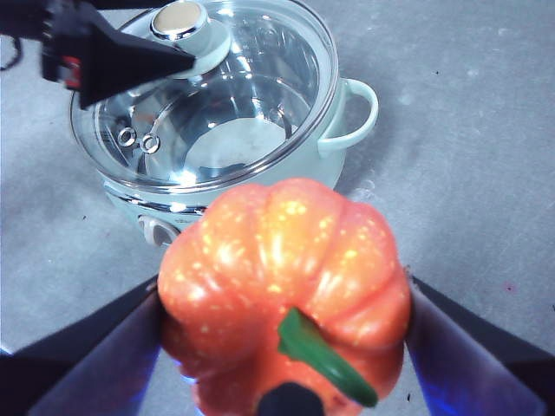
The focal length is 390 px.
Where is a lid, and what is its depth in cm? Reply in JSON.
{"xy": [201, 132], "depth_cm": 48.1}
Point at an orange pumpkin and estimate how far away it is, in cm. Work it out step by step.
Position in the image: (274, 249)
Opposite edges: (160, 297), (409, 297)
Size in pixels = 409 - 160 = 249 px
True size ≈ 6.5 cm
Distance = focal length · true size / size in pixels = 390 · 6.5 / 249 = 10.2 cm
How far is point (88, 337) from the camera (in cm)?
7.9
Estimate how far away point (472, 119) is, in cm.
45.2
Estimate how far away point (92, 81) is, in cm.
28.6
